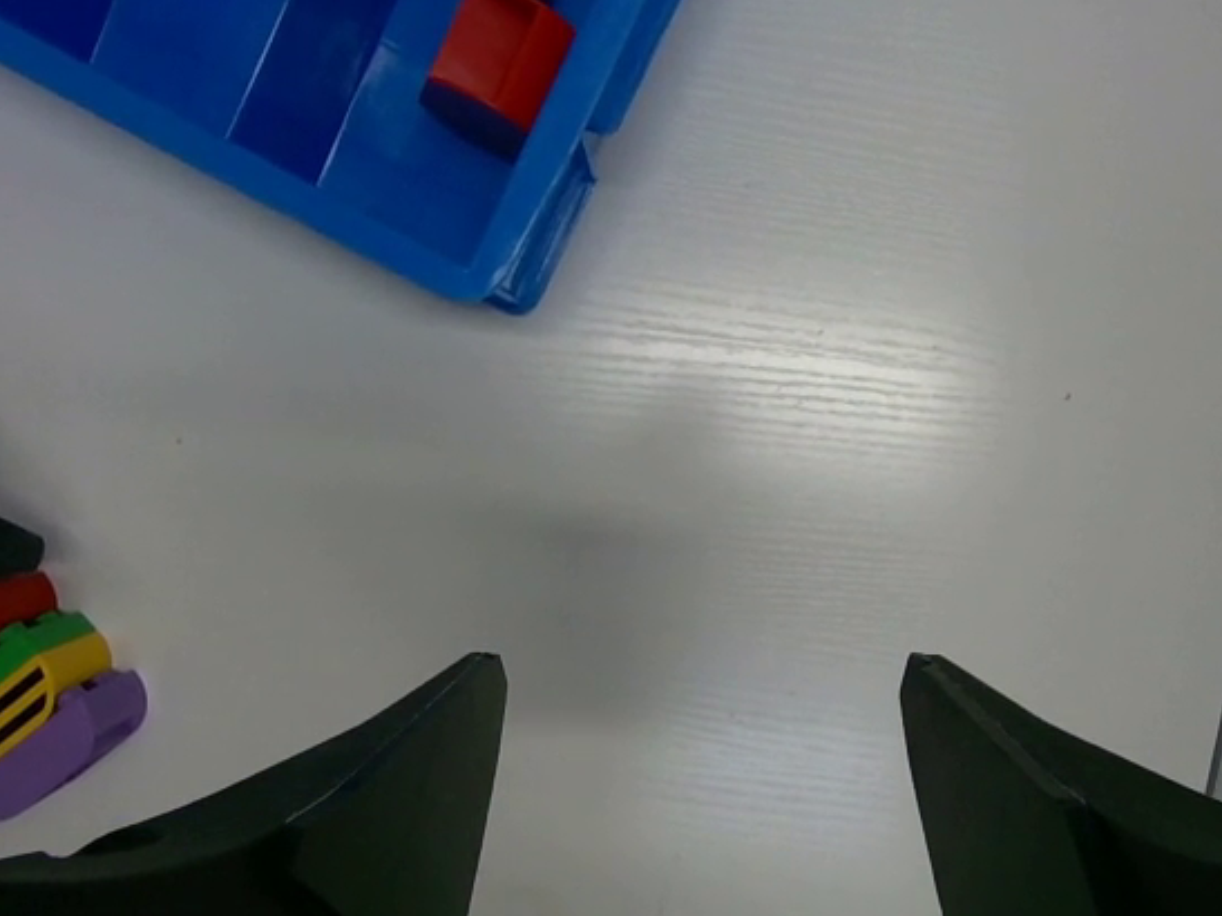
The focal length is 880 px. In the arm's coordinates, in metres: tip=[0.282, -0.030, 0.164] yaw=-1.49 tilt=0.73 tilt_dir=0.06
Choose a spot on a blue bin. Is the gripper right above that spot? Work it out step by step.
Blue bin: pixel (287, 94)
Where the gripper would land: (697, 539)
Offset right in the image ≈ -0.121 m
Offset up in the image ≈ 0.141 m
Image right, in the arm's axes = (cos(yaw), sin(yaw)) = (cos(-1.49), sin(-1.49)) = (0.081, -0.997)
Image up, in the arm's axes = (-sin(yaw), cos(yaw)) = (0.997, 0.081)
Move = offset right × image right + offset up × image up = -0.121 × (0.081, -0.997) + 0.141 × (0.997, 0.081) = (0.131, 0.132) m
Target = tip + move = (0.282, -0.030) + (0.131, 0.132) = (0.413, 0.102) m
Length of the move = √(0.131² + 0.132²) = 0.186 m
Lined up (within 0.02 m)? 0.186 ≥ 0.02, so no
